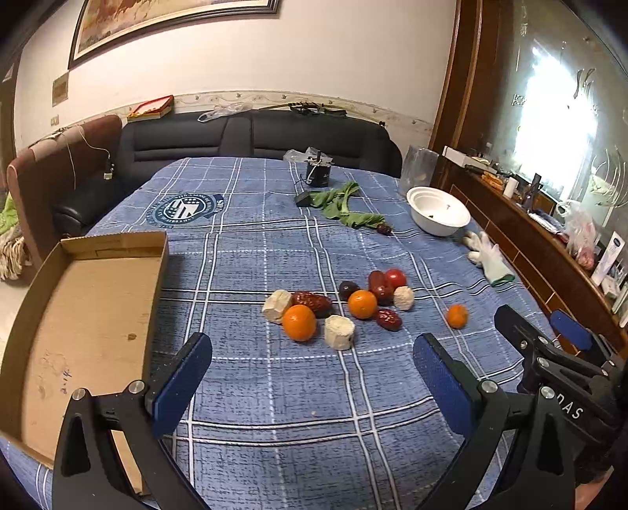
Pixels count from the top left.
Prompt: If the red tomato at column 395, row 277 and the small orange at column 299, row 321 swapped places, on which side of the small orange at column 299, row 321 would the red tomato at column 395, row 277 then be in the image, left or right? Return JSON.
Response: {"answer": "left"}

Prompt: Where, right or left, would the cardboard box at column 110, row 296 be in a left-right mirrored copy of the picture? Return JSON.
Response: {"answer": "right"}

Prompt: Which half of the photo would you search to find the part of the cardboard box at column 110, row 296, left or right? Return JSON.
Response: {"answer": "left"}

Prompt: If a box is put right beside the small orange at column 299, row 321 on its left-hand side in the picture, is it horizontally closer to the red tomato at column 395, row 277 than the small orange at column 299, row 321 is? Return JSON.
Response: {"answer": "no"}

